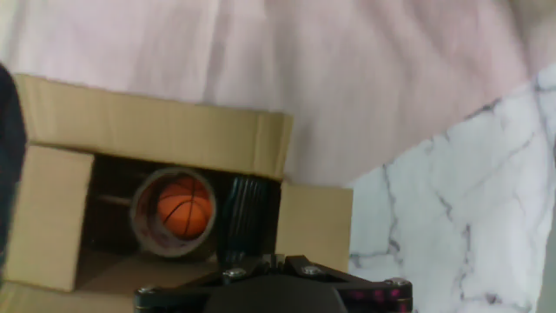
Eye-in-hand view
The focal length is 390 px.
Measured from the camera, the farther of the small orange basketball and the box is the small orange basketball.
The breadth of the small orange basketball is about 5 centimeters.
